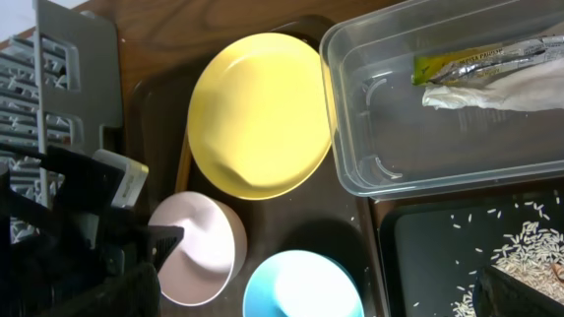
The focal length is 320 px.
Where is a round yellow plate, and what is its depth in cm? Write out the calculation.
Location: (259, 136)
Opposite edges: (246, 37), (267, 197)
Apparent size = √((267 − 246)² + (197 − 37)²) = 161 px
Actual size ≈ 18.4 cm
Depth = focal length × actual size ÷ apparent size = 320 × 18.4 ÷ 161 = 36.6 cm
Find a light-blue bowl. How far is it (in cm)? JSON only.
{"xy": [302, 306], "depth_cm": 33.9}
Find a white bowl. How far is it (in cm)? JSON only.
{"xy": [202, 266], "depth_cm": 38.4}
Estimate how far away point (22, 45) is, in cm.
42.0
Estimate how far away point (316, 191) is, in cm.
34.5
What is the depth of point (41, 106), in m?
0.357
